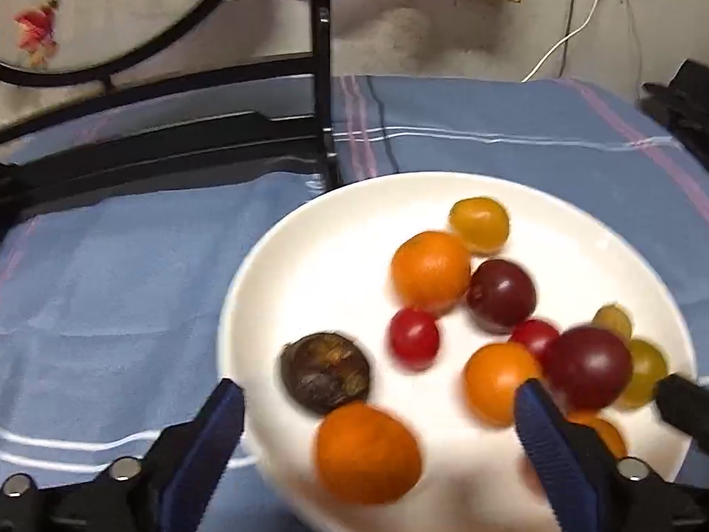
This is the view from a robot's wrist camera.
[request] With the camera turned upside down around its lens axis, which side of the dark red plum would the small red tomato near [416, 337] be on, left or right?
[reply] right
[request] Starting at the dark red plum in the picture, which direction, right or left, leads horizontally to the small red tomato near [416, 337]?
[reply] left
